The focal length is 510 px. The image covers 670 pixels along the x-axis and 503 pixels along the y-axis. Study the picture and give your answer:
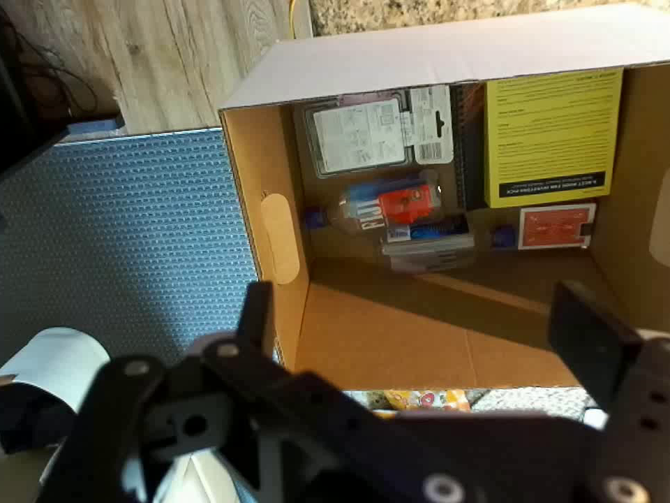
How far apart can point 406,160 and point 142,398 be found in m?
0.539

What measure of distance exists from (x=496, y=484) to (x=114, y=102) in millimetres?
1741

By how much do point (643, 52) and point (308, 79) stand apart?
24.0cm

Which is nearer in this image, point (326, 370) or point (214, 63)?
point (326, 370)

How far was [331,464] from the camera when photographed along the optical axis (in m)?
0.080

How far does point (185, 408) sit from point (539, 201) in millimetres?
537

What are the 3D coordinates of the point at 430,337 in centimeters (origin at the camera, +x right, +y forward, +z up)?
(10.6, 57.0, -9.6)

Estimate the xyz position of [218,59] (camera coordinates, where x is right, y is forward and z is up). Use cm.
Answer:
(-33.4, 145.1, 54.6)

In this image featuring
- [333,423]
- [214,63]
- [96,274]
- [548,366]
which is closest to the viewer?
[333,423]

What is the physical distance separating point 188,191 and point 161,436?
165.1cm

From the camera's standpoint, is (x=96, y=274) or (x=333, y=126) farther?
(x=96, y=274)

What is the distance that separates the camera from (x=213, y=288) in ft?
6.122

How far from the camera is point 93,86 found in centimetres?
156.4

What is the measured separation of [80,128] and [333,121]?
4.388 feet

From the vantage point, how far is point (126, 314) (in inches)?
77.56

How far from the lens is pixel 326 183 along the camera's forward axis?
0.634 meters

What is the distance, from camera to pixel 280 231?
1.506ft

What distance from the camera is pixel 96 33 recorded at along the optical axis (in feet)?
4.860

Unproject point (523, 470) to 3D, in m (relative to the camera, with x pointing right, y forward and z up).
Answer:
(0.031, 0.084, -0.036)

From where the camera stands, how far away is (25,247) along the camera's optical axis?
1.851 metres

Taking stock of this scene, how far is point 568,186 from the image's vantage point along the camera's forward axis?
559 mm

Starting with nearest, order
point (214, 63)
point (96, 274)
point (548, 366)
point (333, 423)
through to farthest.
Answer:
point (333, 423) < point (548, 366) < point (214, 63) < point (96, 274)

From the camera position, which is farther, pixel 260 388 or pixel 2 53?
pixel 2 53
